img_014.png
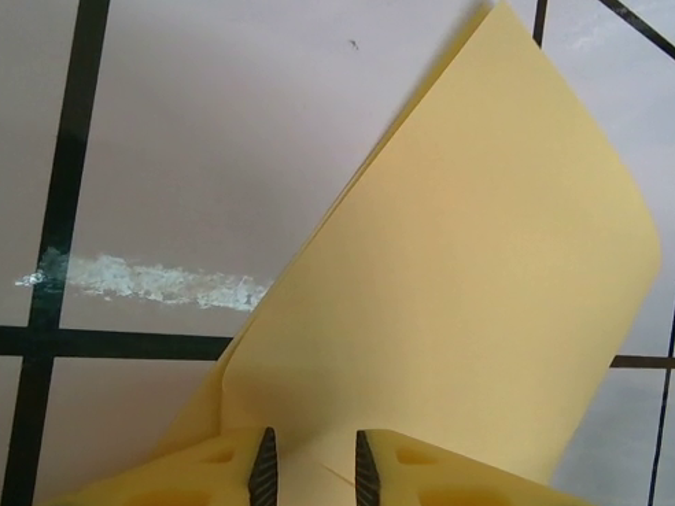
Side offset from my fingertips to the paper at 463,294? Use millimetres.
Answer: 33mm right.
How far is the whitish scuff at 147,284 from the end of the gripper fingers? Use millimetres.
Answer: 41mm.
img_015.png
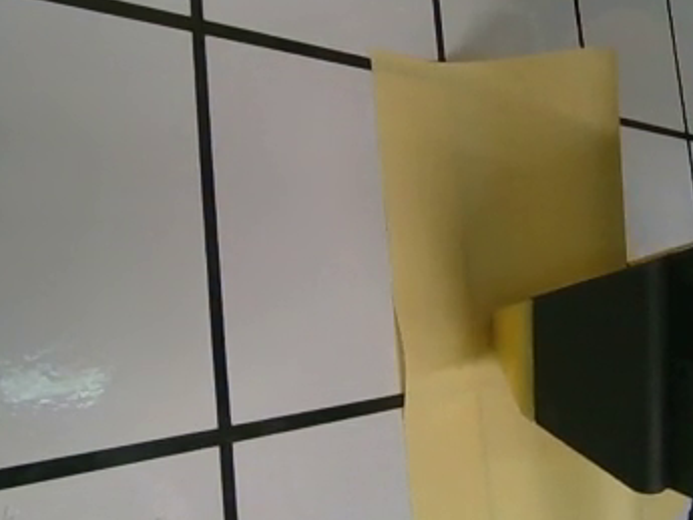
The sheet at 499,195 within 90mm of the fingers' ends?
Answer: No.
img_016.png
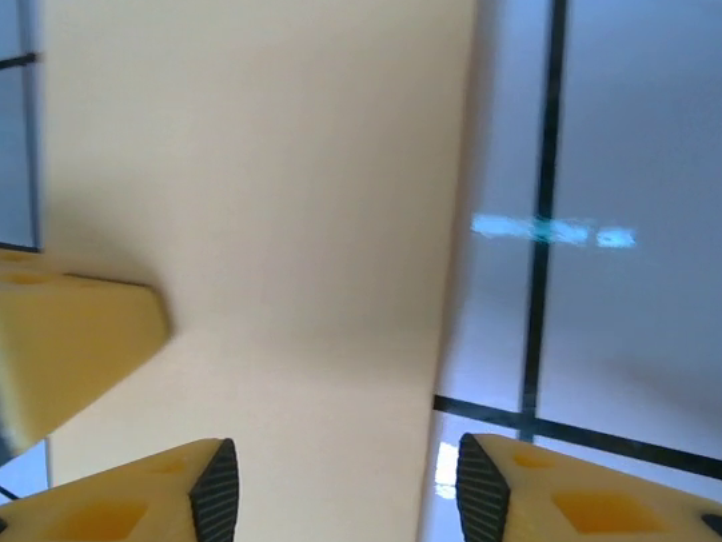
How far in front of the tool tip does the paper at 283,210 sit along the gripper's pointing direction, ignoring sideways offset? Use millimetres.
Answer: 71mm.
